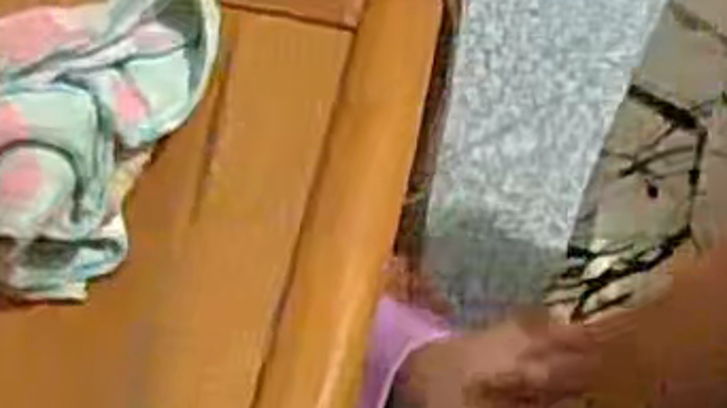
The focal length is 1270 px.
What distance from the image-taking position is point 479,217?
0.884 m

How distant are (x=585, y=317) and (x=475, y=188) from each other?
1.060ft

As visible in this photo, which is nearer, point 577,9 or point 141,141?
point 141,141

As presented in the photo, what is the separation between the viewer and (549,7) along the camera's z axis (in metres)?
0.994

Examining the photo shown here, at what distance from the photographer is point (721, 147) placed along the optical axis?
1.749ft

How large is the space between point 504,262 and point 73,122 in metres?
0.426

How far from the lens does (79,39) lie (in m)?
0.528

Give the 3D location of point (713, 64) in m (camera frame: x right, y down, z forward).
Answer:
(0.144, -0.057, 0.541)

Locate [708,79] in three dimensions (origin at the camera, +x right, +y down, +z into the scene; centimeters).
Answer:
(14.2, -5.1, 54.2)

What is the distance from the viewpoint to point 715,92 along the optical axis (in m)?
0.538

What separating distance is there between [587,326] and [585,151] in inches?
13.91

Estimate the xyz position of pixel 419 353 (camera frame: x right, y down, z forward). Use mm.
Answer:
(29, 78, 665)

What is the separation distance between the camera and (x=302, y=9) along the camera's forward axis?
0.598 meters

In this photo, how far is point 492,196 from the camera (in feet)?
2.926

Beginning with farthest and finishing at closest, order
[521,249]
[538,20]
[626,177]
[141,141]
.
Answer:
1. [538,20]
2. [521,249]
3. [626,177]
4. [141,141]

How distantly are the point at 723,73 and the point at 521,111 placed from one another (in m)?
0.399

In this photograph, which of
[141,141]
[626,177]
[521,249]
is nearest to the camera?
[141,141]

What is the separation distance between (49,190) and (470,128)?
0.476 meters

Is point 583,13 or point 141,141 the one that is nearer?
point 141,141

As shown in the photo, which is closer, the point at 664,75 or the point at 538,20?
the point at 664,75

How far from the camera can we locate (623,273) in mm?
569

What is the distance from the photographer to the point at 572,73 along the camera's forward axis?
37.49 inches

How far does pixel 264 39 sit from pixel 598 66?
1.386 ft
